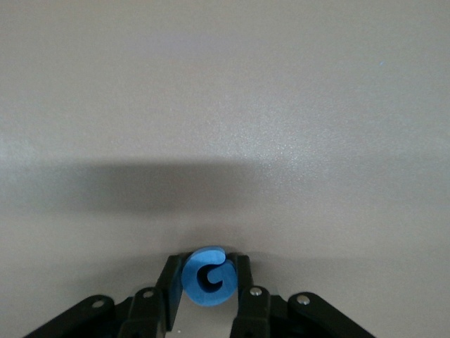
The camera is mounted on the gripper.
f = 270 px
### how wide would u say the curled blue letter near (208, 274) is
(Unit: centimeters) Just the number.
2.9

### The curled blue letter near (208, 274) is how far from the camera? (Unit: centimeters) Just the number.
15.1

